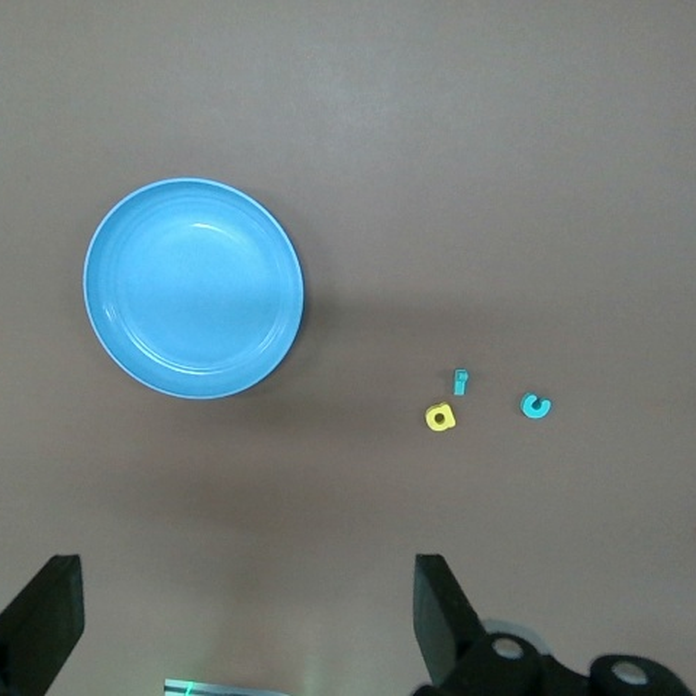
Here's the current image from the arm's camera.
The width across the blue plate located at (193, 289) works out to 19.9 centimeters.
